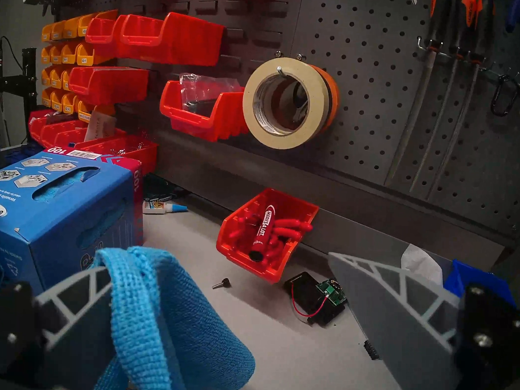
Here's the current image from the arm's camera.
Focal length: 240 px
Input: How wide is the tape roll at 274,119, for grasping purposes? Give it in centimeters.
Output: 11.6
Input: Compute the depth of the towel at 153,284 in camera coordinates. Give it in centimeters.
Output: 7.6
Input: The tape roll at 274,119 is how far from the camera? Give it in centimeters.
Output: 36.9
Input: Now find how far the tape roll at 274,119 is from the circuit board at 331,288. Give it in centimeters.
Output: 28.5
